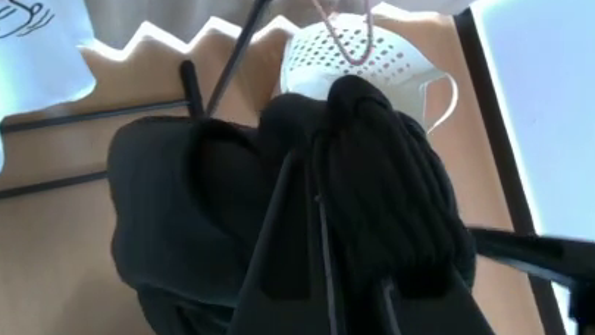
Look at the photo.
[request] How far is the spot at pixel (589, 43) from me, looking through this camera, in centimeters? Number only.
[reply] 131.4
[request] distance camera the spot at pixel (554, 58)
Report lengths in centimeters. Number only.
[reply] 142.3
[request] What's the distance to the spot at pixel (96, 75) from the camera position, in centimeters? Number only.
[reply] 130.9
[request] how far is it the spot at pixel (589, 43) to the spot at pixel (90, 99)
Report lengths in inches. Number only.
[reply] 53.9
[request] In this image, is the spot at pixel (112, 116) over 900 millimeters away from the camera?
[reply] yes
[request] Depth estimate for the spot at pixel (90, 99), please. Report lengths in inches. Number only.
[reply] 50.7
